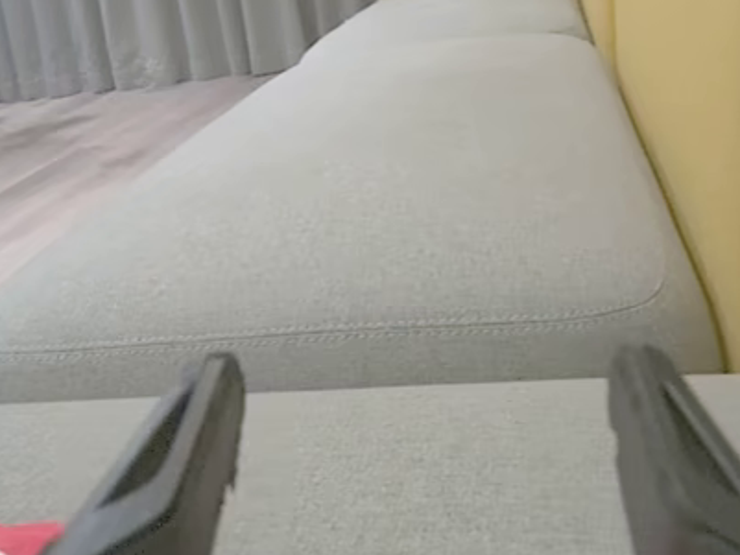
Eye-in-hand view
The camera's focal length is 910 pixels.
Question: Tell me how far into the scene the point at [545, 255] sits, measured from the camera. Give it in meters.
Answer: 0.62

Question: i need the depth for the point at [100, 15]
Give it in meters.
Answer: 3.91

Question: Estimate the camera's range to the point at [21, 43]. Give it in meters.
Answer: 3.99

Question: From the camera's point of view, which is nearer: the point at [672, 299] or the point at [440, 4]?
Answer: point at [672, 299]

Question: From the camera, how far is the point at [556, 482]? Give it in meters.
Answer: 0.33

